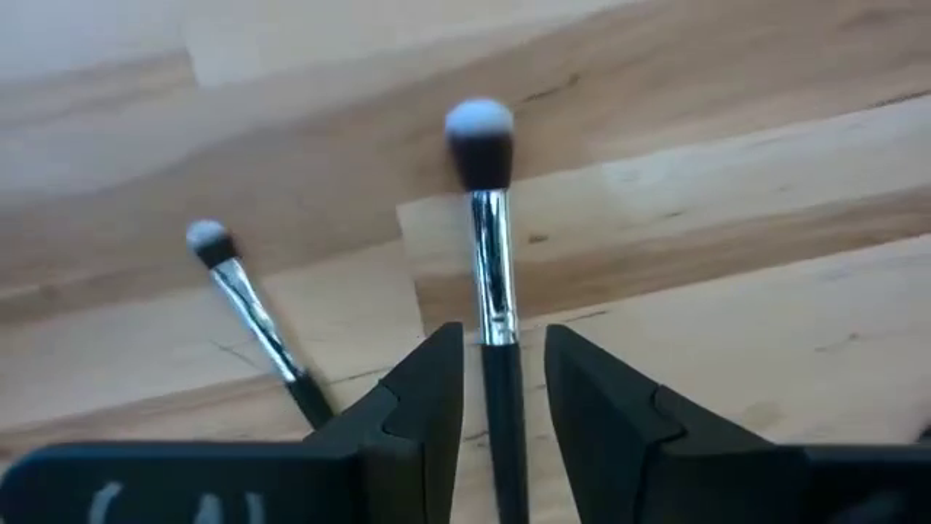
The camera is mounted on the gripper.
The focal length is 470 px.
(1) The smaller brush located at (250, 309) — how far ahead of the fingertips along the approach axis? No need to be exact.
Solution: approx. 4 centimetres
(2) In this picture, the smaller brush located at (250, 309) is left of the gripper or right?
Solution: left
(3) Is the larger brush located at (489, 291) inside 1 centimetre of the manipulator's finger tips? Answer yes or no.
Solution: no
